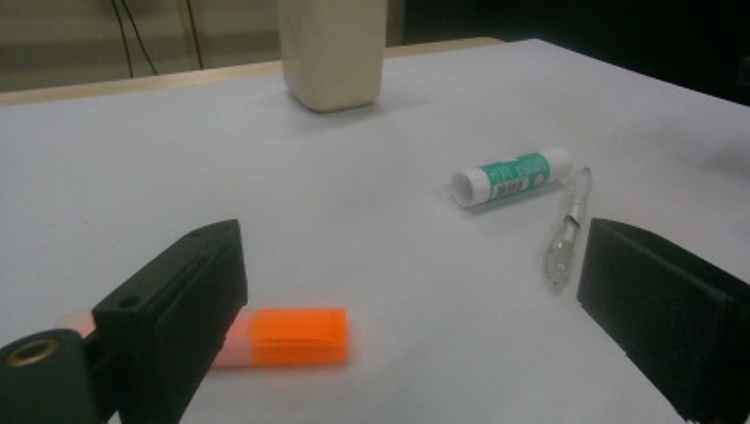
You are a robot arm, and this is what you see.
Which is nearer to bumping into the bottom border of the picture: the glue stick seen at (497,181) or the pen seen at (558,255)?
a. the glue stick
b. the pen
b
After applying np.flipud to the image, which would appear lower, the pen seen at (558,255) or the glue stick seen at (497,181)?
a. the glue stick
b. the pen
a
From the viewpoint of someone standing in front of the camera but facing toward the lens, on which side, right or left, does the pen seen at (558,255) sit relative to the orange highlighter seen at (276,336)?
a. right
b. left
b
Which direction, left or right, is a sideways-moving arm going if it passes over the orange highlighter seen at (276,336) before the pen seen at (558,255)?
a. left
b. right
b
